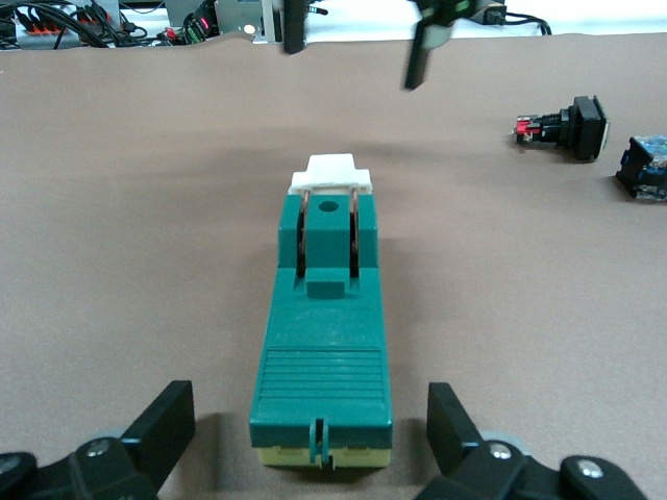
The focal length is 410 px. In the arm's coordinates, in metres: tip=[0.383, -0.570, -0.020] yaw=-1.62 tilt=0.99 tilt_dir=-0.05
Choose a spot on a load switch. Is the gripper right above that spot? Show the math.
Load switch: at (323, 334)
Going straight down, the gripper lands at: (311, 407)
Offset right in the image ≈ 0.007 m
Offset up in the image ≈ 0.004 m
Image right, in the arm's axes = (cos(yaw), sin(yaw)) = (cos(-1.62), sin(-1.62)) = (-0.049, -0.999)
Image up, in the arm's axes = (-sin(yaw), cos(yaw)) = (0.999, -0.049)
Move = offset right × image right + offset up × image up = 0.007 × (-0.049, -0.999) + 0.004 × (0.999, -0.049) = (0.004, -0.007) m
Goal = tip + move = (0.383, -0.570) + (0.004, -0.007) = (0.387, -0.577) m
Distance to move = √(0.004² + (-0.007)²) = 0.008 m
Lined up (within 0.02 m)? 0.008 < 0.02, so yes
